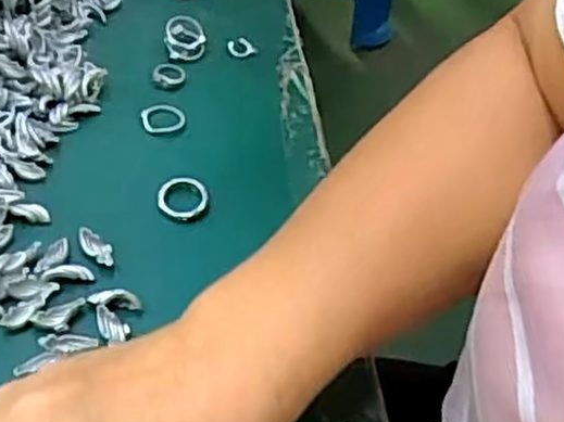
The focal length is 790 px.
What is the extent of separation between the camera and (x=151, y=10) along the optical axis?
0.495m

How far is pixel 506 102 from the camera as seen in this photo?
0.997 ft

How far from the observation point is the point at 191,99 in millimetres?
441

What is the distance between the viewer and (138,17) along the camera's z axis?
489 mm

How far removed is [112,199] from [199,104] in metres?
0.084

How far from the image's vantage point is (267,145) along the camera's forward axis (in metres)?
0.428

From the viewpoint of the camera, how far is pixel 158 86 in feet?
1.461

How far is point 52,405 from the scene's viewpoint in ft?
0.768

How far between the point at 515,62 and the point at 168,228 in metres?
0.173

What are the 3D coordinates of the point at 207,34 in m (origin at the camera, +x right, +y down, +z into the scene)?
(-0.046, -0.107, 0.471)

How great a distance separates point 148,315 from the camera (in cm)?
35.0

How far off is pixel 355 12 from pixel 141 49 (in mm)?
1120

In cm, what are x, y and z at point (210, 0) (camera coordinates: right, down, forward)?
(-4.7, -13.5, 50.0)

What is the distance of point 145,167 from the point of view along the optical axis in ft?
1.330

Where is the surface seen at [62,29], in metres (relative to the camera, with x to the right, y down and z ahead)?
(-0.133, -0.110, 0.459)
